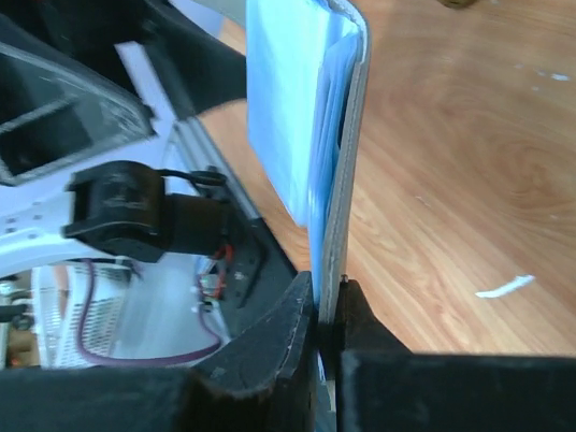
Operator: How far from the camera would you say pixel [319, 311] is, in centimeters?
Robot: 10.8 cm
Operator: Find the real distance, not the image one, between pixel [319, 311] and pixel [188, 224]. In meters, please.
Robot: 0.386 m
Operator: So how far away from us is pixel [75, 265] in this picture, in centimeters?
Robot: 82.8 cm
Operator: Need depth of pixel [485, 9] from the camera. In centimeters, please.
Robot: 25.5 cm
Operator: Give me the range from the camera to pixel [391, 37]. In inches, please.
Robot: 12.8 in
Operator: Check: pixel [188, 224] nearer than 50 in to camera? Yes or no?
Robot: yes
